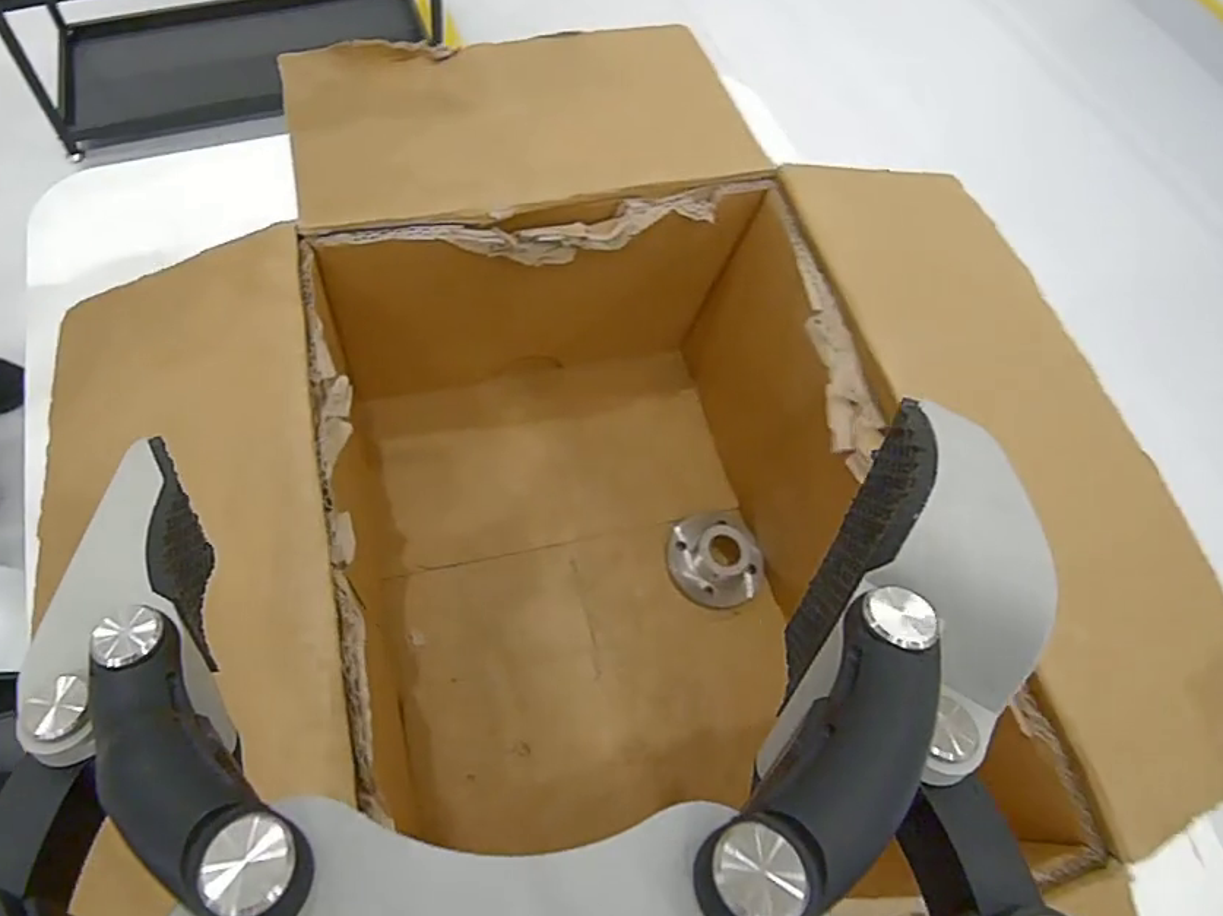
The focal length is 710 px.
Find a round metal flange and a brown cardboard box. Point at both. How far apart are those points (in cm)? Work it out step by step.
Round metal flange: pixel (713, 560), depth ≈ 41.0 cm
Brown cardboard box: pixel (440, 668), depth ≈ 38.3 cm
Difference in the image plane ≈ 16.4 cm
Depth difference = 41.0 − 38.3 = 2.7 cm
Distance = √(difference in the image plane² + depth difference²) = √(16.4² + 2.7²) = 16.6 cm
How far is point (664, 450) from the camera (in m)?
0.443
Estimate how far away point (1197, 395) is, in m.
1.264
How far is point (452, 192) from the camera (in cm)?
32.7
